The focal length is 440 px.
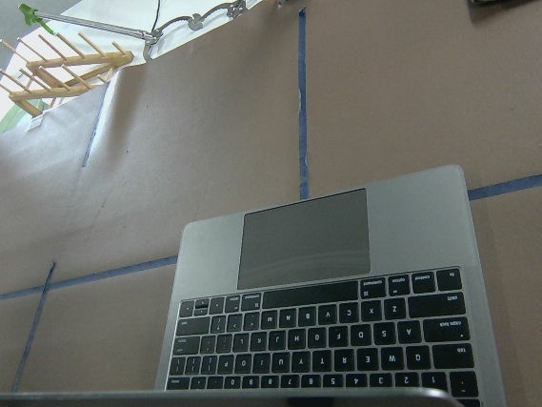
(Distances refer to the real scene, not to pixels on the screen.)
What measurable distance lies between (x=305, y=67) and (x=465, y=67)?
19.3 cm

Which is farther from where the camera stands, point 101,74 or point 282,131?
point 101,74

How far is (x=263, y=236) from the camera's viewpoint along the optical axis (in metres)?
0.448

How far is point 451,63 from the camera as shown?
439 mm

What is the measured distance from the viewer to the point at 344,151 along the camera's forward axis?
45.6 centimetres

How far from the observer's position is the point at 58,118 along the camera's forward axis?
844mm

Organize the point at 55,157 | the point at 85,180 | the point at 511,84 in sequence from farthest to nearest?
1. the point at 55,157
2. the point at 85,180
3. the point at 511,84

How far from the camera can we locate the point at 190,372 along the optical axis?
1.358 ft

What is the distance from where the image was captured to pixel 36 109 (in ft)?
3.384

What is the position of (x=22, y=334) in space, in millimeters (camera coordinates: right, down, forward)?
(-331, 174, 584)

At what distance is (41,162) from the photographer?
0.791m

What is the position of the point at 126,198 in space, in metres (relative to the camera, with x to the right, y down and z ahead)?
(-0.201, -0.007, 0.610)

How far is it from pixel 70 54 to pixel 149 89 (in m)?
0.457

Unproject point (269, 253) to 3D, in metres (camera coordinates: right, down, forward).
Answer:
(-0.002, 0.049, 0.434)

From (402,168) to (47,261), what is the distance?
51.3cm

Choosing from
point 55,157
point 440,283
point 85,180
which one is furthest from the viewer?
point 55,157

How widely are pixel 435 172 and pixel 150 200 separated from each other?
36.3 centimetres

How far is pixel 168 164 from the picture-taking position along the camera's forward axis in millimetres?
599

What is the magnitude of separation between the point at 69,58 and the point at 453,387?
1.035 meters

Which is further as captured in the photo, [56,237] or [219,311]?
[56,237]

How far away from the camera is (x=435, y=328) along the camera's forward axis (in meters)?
0.324

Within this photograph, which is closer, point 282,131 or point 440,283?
point 440,283

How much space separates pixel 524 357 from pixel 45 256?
61.0 cm
